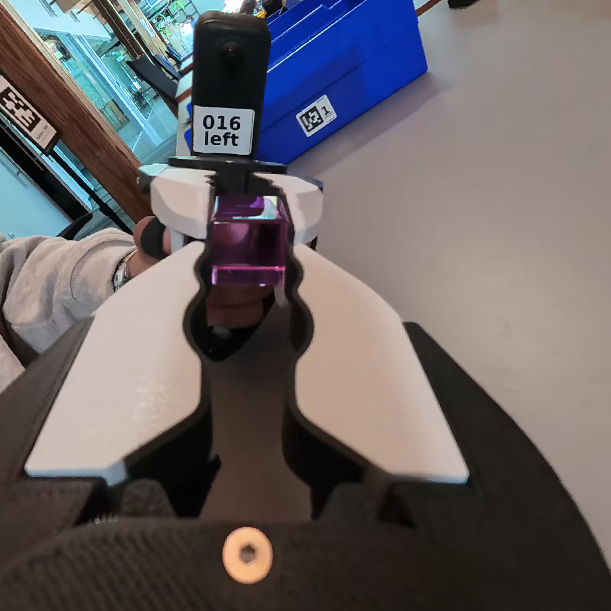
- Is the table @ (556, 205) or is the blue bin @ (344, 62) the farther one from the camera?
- the blue bin
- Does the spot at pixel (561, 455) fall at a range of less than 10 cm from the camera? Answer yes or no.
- no
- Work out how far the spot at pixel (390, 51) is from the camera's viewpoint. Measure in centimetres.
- about 43.8 cm
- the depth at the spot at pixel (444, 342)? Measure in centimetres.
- about 21.6 cm
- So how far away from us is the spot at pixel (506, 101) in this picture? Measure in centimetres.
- about 34.2 cm
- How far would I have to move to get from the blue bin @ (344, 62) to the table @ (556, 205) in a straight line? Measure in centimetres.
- about 29.3 cm
